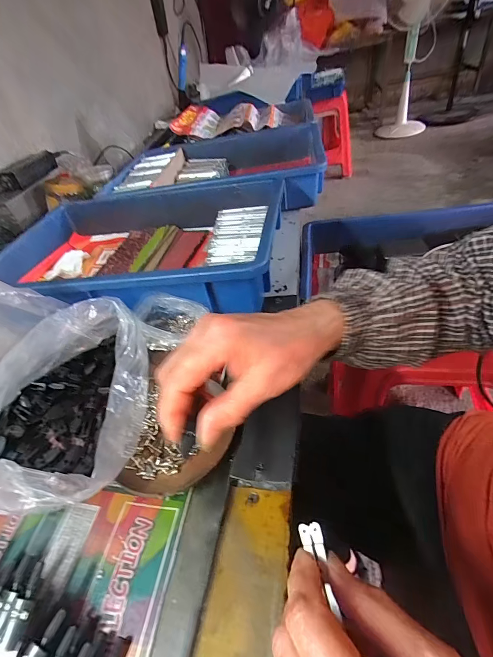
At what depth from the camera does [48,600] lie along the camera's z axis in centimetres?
20.6

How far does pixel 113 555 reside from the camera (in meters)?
0.234

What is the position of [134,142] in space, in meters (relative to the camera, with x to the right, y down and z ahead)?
(-0.348, -0.573, 0.992)

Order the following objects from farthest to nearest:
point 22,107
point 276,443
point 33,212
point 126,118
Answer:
point 126,118 → point 22,107 → point 33,212 → point 276,443

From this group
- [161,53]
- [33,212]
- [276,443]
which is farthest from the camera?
[161,53]

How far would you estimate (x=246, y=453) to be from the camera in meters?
0.270

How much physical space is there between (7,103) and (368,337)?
91.9 centimetres

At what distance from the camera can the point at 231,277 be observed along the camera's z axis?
1.111ft

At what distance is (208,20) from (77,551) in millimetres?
2170

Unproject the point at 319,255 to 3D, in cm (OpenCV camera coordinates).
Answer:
(15.8, -15.9, 72.7)

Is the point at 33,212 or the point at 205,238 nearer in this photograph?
the point at 205,238

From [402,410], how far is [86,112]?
1077mm

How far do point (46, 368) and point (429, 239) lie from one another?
2.307 ft

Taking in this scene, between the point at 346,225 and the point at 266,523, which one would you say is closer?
the point at 266,523

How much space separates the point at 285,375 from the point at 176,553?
14.6 centimetres

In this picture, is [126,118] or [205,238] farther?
[126,118]

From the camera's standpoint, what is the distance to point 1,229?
2.069 ft

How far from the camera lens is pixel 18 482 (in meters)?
0.211

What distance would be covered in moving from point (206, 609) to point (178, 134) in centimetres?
90.5

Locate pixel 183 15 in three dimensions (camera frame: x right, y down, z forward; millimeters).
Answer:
(-306, -1501, 1556)

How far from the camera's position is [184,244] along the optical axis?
0.561 metres

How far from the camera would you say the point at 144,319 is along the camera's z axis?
1.249 feet

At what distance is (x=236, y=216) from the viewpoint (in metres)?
0.562
